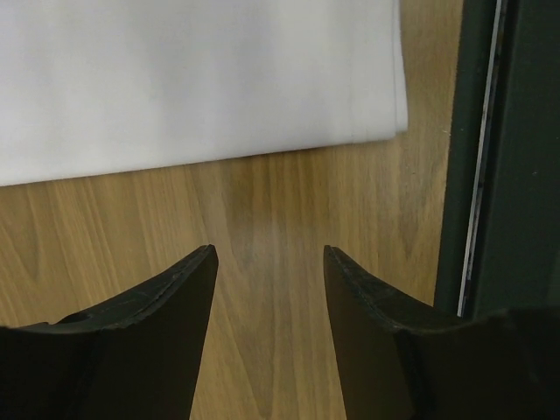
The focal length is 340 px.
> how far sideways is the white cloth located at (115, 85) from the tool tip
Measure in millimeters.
78mm to the left
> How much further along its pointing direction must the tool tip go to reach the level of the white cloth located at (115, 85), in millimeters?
approximately 77mm
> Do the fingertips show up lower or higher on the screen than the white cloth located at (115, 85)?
lower
